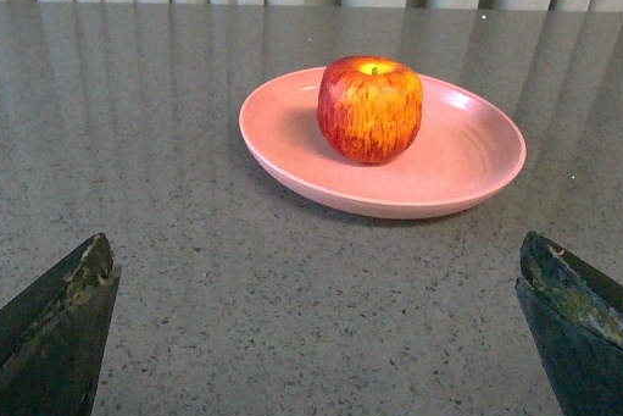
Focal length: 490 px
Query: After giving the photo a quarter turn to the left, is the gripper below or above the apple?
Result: below
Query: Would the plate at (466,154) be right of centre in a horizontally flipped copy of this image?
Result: no
